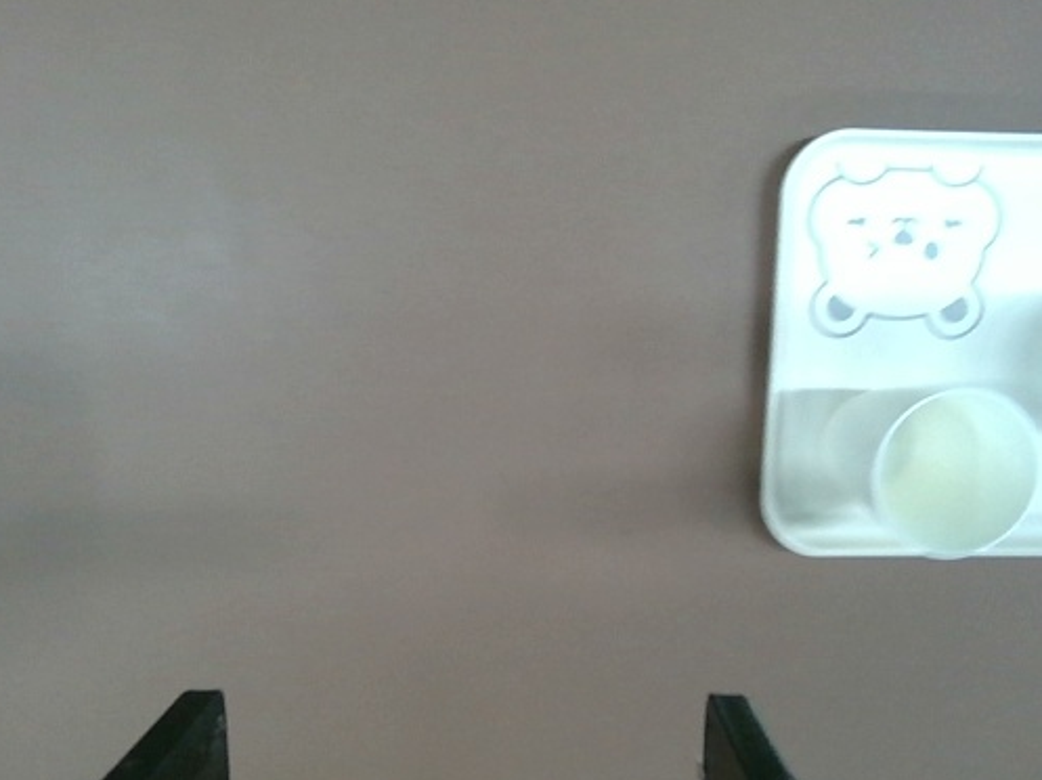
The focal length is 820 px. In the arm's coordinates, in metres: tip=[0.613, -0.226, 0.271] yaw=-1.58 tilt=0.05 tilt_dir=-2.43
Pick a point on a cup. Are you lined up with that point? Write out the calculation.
Cup: pixel (940, 462)
Spot straight below the gripper: (480, 481)
Error right in the image ≈ 0.244 m
Error up in the image ≈ 0.007 m
Image right, in the arm's axes = (cos(yaw), sin(yaw)) = (cos(-1.58), sin(-1.58)) = (-0.009, -1.000)
Image up, in the arm's axes = (-sin(yaw), cos(yaw)) = (1.000, -0.009)
Move = error right × image right + error up × image up = 0.244 × (-0.009, -1.000) + 0.007 × (1.000, -0.009) = (0.005, -0.244) m
New position = tip + move = (0.613, -0.226) + (0.005, -0.244) = (0.618, -0.470) m
Length of the move = √(0.005² + (-0.244)²) = 0.244 m
Lined up (within 0.02 m)? 0.244 ≥ 0.02, so no
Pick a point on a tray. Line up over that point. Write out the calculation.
Tray: pixel (1028, 233)
Spot straight below the gripper: (480, 481)
Error right in the image ≈ 0.292 m
Error up in the image ≈ 0.127 m
Image right, in the arm's axes = (cos(yaw), sin(yaw)) = (cos(-1.58), sin(-1.58)) = (-0.009, -1.000)
Image up, in the arm's axes = (-sin(yaw), cos(yaw)) = (1.000, -0.009)
Move = error right × image right + error up × image up = 0.292 × (-0.009, -1.000) + 0.127 × (1.000, -0.009) = (0.124, -0.293) m
New position = tip + move = (0.613, -0.226) + (0.124, -0.293) = (0.737, -0.519) m
Length of the move = √(0.124² + (-0.293)²) = 0.318 m
Lined up before the move (within 0.02 m)? 0.318 ≥ 0.02, so no
